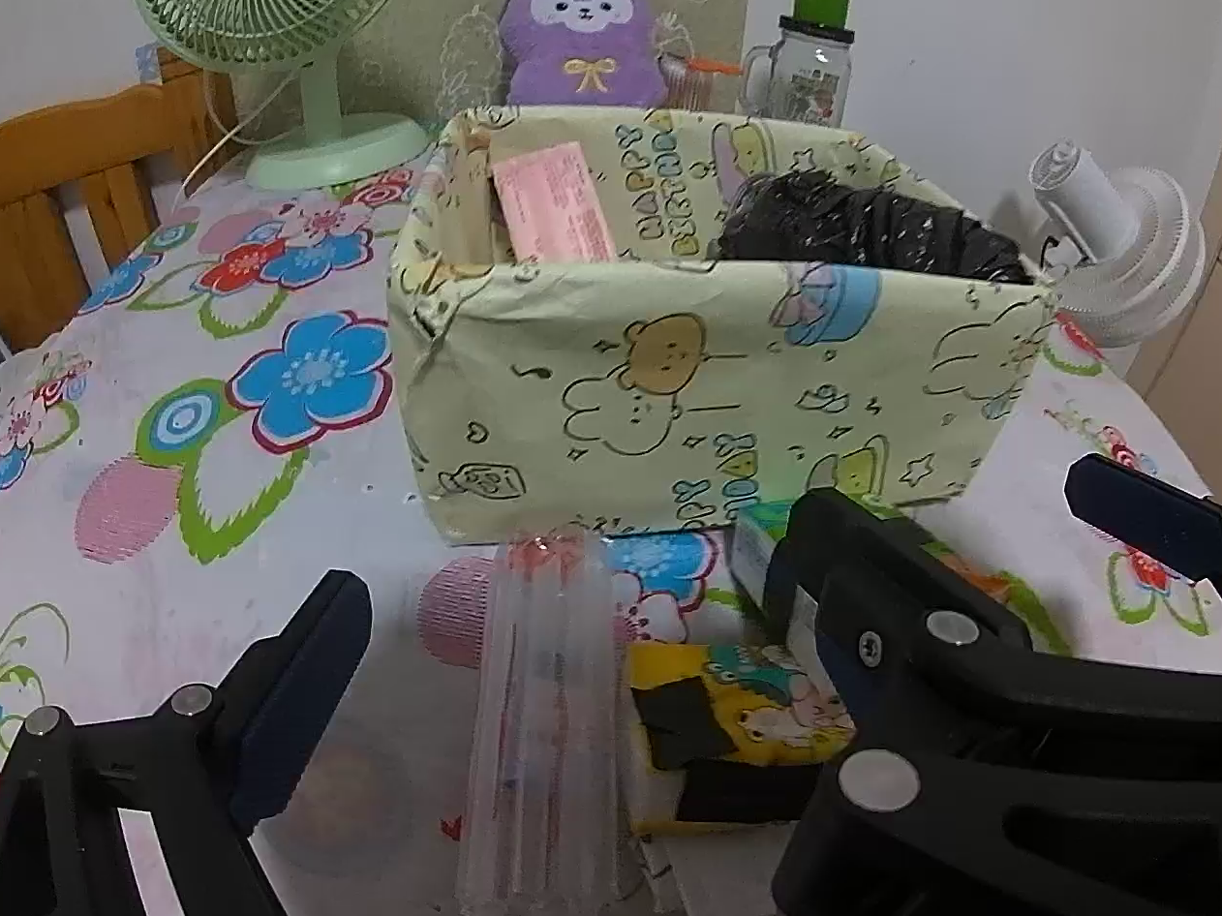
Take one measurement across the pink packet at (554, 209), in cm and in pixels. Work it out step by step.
True size ≈ 4.0 cm
Opposite edges: (504, 222), (598, 198)
Size in pixels = √((598 − 504)² + (222 − 198)²) = 97 px
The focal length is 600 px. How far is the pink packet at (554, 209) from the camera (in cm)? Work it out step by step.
Depth = focal length × true size ÷ size in pixels = 600 × 4.0 ÷ 97 = 24.7 cm
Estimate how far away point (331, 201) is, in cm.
40.1
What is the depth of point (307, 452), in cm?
21.6
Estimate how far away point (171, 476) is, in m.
0.201
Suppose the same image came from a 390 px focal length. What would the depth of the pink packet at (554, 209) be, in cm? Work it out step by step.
Depth = focal length × true size ÷ size in pixels = 390 × 4.0 ÷ 97 = 16.1 cm
